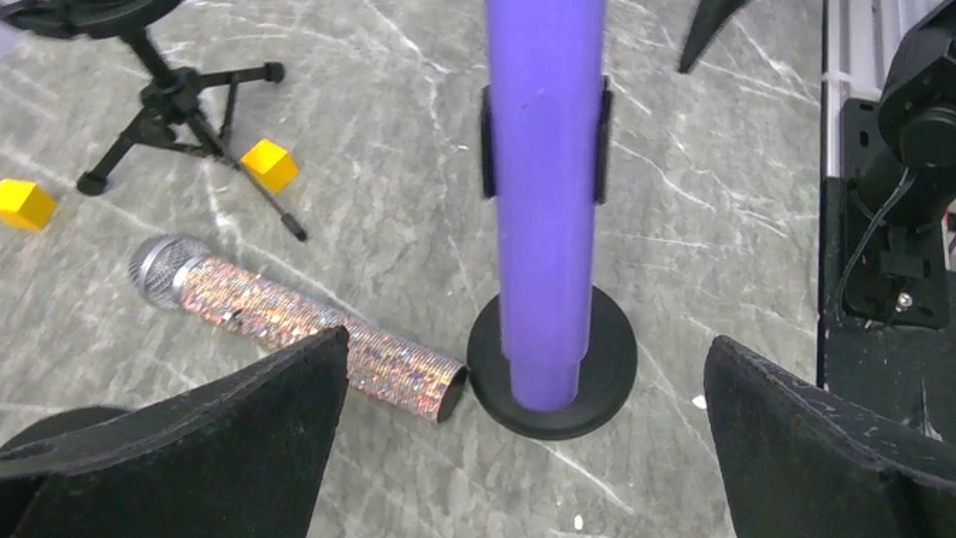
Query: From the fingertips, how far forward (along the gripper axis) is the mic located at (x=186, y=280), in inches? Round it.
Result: 6 in
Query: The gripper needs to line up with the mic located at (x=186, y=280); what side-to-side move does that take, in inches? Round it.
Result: 9 in left
